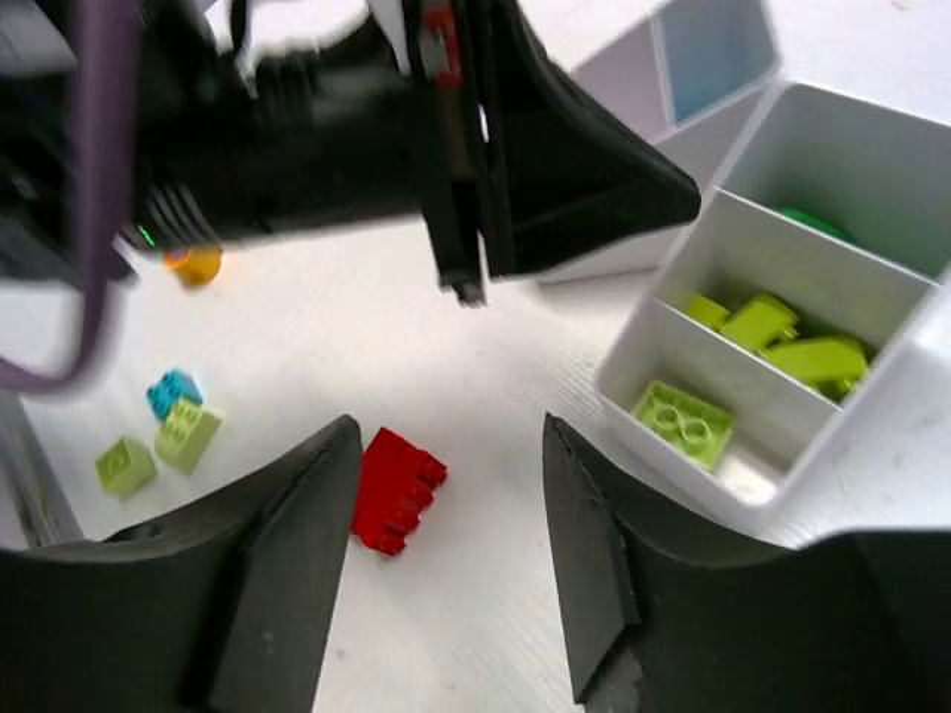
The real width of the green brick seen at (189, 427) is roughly 3.5 centimeters.
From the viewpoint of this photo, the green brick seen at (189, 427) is 43.0 centimeters away.
